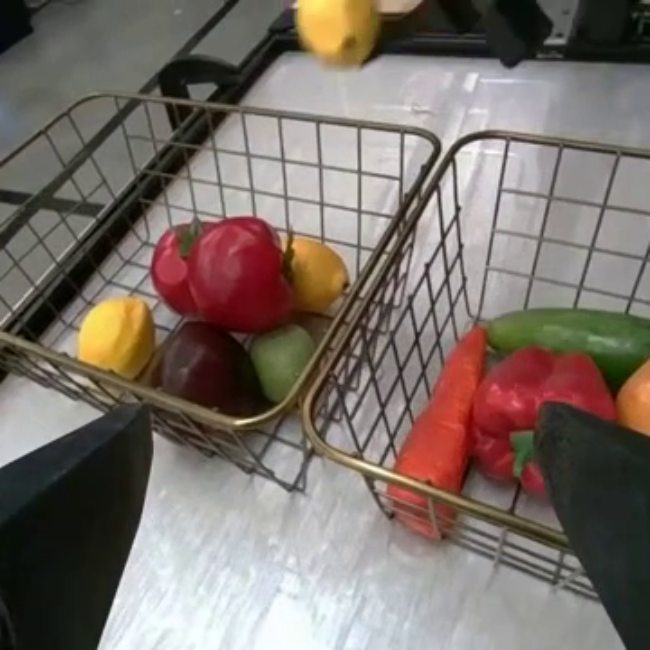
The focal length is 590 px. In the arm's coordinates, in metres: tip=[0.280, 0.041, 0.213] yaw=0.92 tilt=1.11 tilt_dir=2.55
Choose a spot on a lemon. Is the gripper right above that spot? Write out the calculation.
Lemon: at (120, 338)
Spot straight below the gripper: below the image
Gap right in the image ≈ -0.144 m
Gap up in the image ≈ 0.198 m
Image right, in the arm's axes = (cos(yaw), sin(yaw)) = (cos(0.92), sin(0.92)) = (0.606, 0.796)
Image up, in the arm's axes = (-sin(yaw), cos(yaw)) = (-0.796, 0.606)
Move = gap right * image right + gap up * image up = -0.144 * (0.606, 0.796) + 0.198 * (-0.796, 0.606) = (-0.245, 0.005) m
Goal = tip + move = (0.280, 0.041) + (-0.245, 0.005) = (0.035, 0.046) m
Length of the move = sqrt((-0.245)^2 + 0.005^2) = 0.245 m
Lined up (within 0.02 m)? 0.245 >= 0.02, so no
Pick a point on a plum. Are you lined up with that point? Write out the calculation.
Plum: at (197, 362)
Spot straight below the gripper: below the image
Gap right in the image ≈ -0.085 m
Gap up in the image ≈ 0.161 m
Image right, in the arm's axes = (cos(yaw), sin(yaw)) = (cos(0.92), sin(0.92)) = (0.606, 0.796)
Image up, in the arm's axes = (-sin(yaw), cos(yaw)) = (-0.796, 0.606)
Move = gap right * image right + gap up * image up = -0.085 * (0.606, 0.796) + 0.161 * (-0.796, 0.606) = (-0.180, 0.030) m
Goal = tip + move = (0.280, 0.041) + (-0.180, 0.030) = (0.100, 0.071) m
Length of the move = sqrt((-0.180)^2 + 0.030^2) = 0.182 m
Lined up (within 0.02 m)? 0.182 >= 0.02, so no
